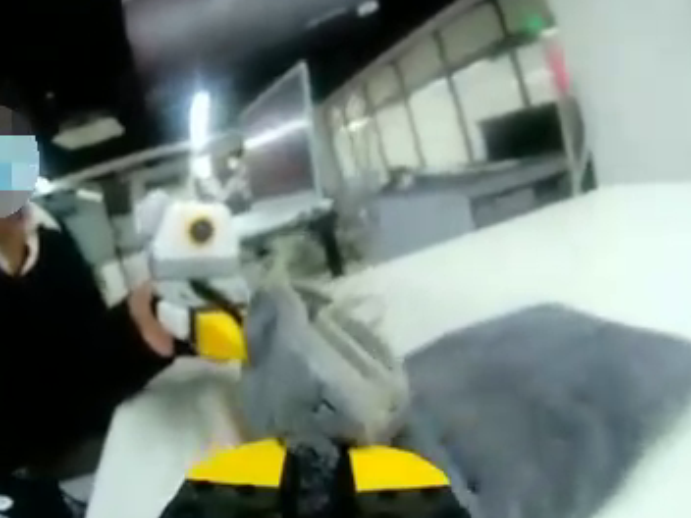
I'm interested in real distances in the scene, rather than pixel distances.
Input: Please compute the straight-line distance between pixel 509,179 and pixel 199,375.
Output: Around 2252 millimeters.
Input: What depth does the camera see pixel 529,26 at?
Output: Around 3074 millimeters.
Input: What depth would a depth sensor at the camera report for pixel 489,71?
Output: Around 3695 millimeters.
Input: Answer this for the image: pixel 209,413 closer to the camera than pixel 509,179? True or false?
Output: True.
Input: whats closer to the camera pixel 199,375 or pixel 254,32
Output: Pixel 199,375.
Input: Depth estimate for pixel 621,342, please.
Output: Around 234 millimeters.
